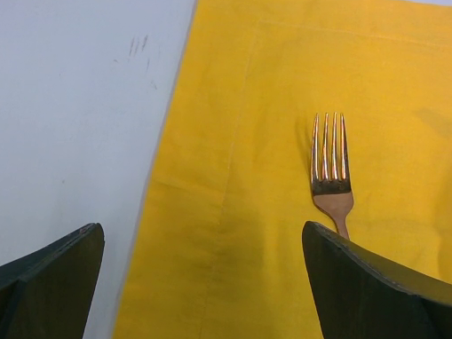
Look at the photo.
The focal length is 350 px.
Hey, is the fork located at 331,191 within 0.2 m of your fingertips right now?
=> yes
